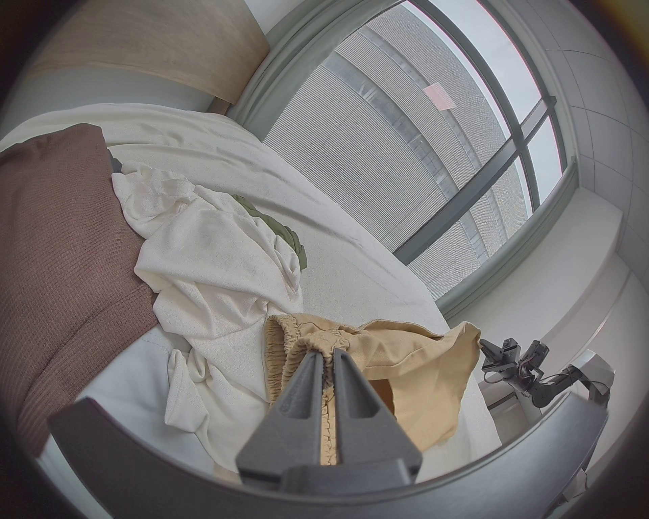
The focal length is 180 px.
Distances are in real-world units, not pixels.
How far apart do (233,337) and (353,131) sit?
3.919 feet

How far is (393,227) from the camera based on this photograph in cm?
129.1

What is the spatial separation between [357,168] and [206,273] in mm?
1143

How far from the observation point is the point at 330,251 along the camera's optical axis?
0.432 metres

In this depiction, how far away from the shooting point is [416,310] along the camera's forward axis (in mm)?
654

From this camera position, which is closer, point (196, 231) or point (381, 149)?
point (196, 231)

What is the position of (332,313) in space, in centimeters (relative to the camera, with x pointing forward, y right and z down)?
(27.9, 1.4, 8.8)

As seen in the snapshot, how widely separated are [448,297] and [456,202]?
88.3 cm

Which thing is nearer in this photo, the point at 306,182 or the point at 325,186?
the point at 306,182

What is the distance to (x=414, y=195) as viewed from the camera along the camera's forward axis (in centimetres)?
116.0

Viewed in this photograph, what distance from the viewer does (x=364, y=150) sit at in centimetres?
98.2

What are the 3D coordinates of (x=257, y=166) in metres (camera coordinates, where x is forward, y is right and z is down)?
(0.480, -0.205, -0.288)

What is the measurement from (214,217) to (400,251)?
144.3 centimetres

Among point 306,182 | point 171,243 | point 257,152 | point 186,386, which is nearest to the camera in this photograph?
point 186,386

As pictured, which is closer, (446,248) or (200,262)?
(200,262)

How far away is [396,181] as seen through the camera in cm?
110.0

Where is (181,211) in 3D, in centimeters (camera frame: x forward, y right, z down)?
(14.2, -14.4, -4.9)

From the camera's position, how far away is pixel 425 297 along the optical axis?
101.6cm

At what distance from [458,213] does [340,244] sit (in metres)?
1.175

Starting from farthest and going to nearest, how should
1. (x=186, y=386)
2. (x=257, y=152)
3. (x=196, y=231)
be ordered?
(x=257, y=152), (x=196, y=231), (x=186, y=386)

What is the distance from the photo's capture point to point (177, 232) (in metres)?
0.125

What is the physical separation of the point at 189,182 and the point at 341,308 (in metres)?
0.295

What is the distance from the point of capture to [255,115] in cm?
74.4
